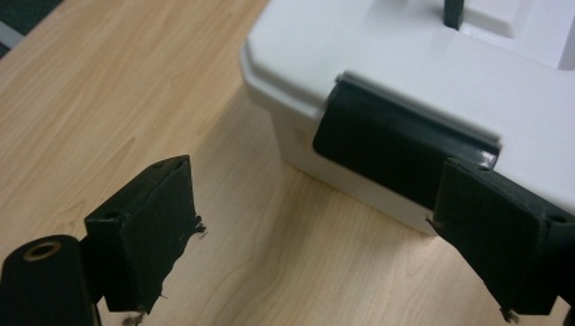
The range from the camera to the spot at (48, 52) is 13.0 inches.
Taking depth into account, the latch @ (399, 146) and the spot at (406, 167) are 0.4 inches apart.
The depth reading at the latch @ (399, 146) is 4.6 inches.
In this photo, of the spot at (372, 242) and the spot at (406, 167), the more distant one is the spot at (372, 242).
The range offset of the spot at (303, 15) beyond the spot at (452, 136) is 1.4 inches.
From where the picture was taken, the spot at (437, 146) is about 4.5 inches away.
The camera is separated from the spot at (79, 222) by 10.3 inches.
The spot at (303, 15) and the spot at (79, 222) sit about 10.2 inches from each other.
